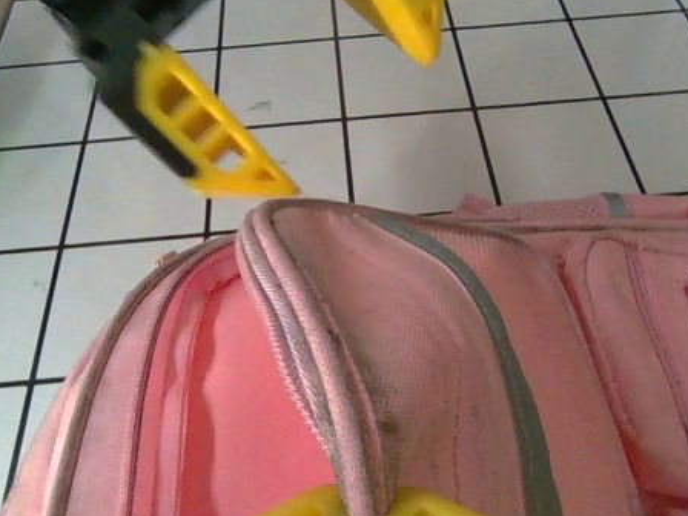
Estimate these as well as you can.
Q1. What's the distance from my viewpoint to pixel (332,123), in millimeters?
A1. 470 millimeters.

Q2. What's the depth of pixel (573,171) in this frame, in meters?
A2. 0.430 meters.

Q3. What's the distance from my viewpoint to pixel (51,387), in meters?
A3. 0.355 meters.

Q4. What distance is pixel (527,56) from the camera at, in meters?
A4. 0.505 meters.

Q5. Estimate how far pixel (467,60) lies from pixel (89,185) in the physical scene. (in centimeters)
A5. 31.2 centimeters.

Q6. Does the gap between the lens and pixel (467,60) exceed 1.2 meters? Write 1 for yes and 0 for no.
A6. 0

